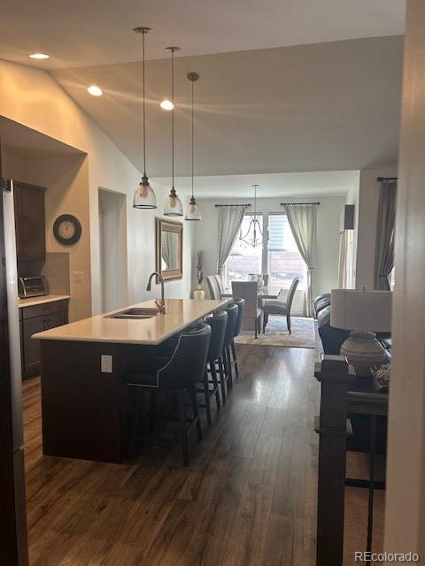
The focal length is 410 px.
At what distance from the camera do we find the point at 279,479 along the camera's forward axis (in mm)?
2662

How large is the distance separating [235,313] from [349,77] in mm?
2720

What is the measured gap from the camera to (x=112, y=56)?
3.70 m

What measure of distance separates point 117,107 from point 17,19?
2.29m

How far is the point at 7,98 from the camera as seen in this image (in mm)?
3912

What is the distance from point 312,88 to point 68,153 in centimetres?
308

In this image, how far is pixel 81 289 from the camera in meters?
5.45

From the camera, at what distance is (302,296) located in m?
10.1

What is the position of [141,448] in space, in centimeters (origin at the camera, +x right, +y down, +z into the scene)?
(-53, 123, 306)

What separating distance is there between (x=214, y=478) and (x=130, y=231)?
467cm

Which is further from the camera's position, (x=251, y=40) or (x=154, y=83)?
(x=154, y=83)

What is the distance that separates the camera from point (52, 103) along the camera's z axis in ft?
15.2

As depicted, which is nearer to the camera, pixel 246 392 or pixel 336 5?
pixel 336 5

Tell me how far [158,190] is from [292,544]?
698 centimetres

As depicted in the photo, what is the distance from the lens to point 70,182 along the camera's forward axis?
17.7ft

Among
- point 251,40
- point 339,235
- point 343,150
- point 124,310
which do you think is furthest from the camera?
point 339,235

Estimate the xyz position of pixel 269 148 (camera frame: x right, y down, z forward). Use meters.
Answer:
(0.80, -1.89, 5.80)

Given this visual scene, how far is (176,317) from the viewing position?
379cm

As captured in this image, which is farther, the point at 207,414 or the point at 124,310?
the point at 124,310

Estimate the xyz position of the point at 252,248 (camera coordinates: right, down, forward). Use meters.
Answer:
(1.01, -0.88, 10.40)

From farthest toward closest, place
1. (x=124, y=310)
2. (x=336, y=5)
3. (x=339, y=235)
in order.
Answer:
(x=339, y=235), (x=124, y=310), (x=336, y=5)

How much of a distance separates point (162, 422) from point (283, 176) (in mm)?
5286

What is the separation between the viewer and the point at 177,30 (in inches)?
125
